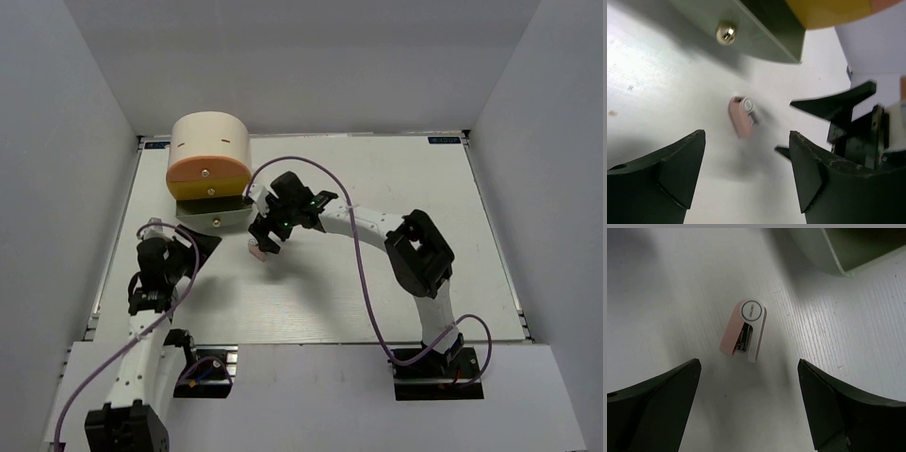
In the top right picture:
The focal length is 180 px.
What width must the gripper clear to close on the clip at (739, 119) in meters? 0.035 m
What width must the gripper clear to close on the brass knob at (725, 33) in meters? 0.020 m
How long is the clip at (739, 119) physically in meters? 0.066 m
Guess how far the clip at (739, 119) is from the lens. Use meters. 0.282 m
